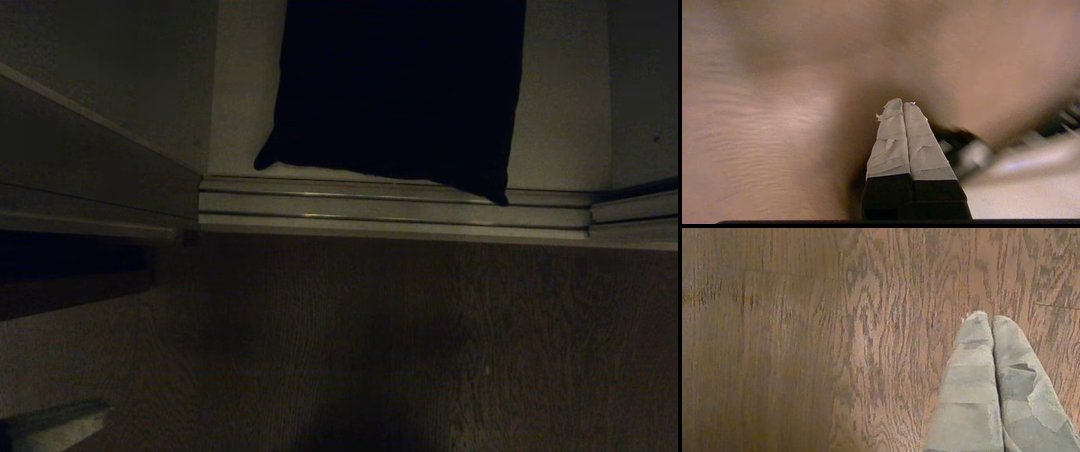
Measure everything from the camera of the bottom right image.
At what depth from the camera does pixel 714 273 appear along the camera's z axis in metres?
0.56

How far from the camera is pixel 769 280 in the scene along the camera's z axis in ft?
1.80

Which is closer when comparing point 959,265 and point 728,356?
point 959,265

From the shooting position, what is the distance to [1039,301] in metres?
0.49

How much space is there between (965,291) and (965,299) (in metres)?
0.01

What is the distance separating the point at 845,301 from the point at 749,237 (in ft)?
0.48

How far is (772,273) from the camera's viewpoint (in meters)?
0.55

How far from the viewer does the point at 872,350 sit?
1.774ft

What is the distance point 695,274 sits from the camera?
0.56 m

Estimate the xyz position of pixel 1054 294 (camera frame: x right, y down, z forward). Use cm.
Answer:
(23.2, -6.2, 48.9)

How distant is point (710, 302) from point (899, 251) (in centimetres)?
26.2

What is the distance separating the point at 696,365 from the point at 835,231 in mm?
267

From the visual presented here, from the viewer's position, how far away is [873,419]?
0.56 meters

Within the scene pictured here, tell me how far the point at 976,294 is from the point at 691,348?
15.51 inches

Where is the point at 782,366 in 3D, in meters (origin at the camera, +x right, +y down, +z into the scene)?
(-0.131, 0.037, 0.564)

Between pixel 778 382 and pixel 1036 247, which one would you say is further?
pixel 778 382

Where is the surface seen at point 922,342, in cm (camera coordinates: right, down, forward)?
(5.9, 0.3, 52.7)

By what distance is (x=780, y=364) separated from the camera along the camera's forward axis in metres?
0.56

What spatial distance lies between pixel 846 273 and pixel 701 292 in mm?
195

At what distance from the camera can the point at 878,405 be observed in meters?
0.55

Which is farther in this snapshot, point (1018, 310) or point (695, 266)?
point (695, 266)
